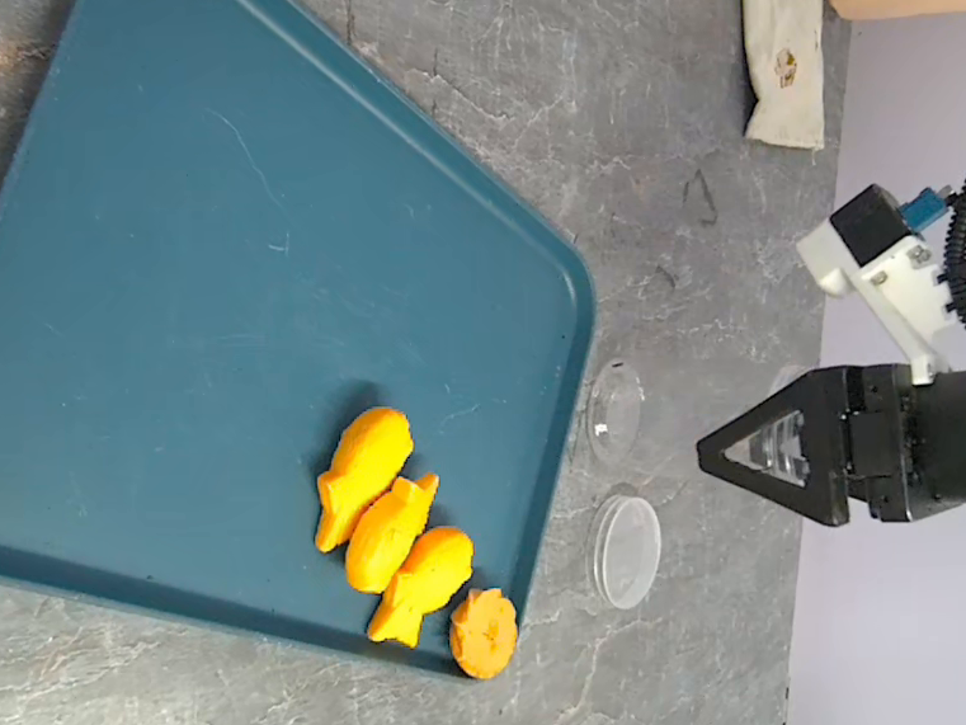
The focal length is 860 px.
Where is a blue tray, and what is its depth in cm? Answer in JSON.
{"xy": [258, 263], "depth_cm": 33.2}
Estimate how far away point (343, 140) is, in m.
0.36
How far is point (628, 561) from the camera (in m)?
0.53
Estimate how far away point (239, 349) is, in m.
0.33
